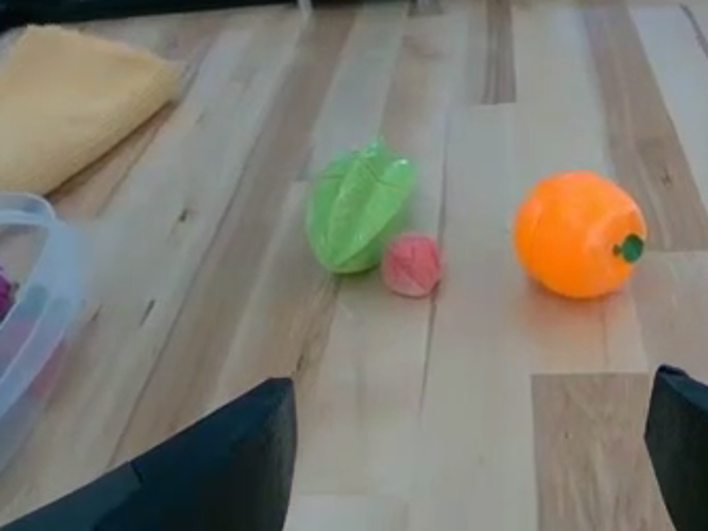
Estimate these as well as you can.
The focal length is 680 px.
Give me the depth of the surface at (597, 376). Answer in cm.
27

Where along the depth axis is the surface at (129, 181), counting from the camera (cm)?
45

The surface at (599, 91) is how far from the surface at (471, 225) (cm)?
16

